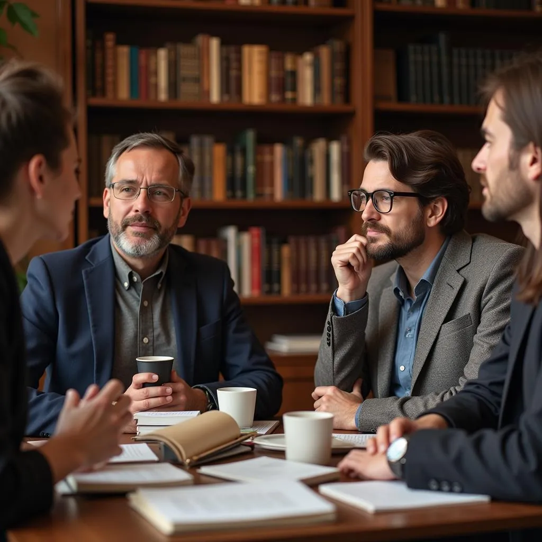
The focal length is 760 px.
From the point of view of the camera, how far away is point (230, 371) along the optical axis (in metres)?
2.41

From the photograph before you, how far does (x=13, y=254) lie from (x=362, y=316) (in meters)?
1.16

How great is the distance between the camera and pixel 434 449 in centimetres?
127

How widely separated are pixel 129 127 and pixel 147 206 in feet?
5.19

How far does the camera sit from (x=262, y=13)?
3.70 metres

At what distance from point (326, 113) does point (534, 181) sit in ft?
8.09

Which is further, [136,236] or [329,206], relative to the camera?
[329,206]

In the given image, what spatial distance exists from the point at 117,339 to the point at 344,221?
1857 millimetres

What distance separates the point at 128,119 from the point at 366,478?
113 inches

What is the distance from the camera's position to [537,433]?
1.24 metres

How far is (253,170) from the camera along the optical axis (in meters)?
3.74

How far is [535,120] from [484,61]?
8.84ft

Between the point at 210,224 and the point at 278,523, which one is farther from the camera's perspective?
the point at 210,224

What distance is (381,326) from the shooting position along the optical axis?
7.73ft

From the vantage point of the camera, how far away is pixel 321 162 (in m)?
3.83

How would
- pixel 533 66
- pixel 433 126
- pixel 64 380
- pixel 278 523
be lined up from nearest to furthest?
pixel 278 523 → pixel 533 66 → pixel 64 380 → pixel 433 126

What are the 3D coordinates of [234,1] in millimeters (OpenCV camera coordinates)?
(-174, -1292, 3672)

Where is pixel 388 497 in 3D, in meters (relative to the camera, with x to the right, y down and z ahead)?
(0.18, 0.36, 1.20)

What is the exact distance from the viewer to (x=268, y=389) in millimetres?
2238

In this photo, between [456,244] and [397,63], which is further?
[397,63]

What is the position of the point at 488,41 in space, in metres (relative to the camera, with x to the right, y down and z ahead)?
(1.21, -1.28, 4.26)

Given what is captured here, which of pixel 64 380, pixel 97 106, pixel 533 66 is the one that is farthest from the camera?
pixel 97 106

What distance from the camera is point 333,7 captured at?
3.87 meters
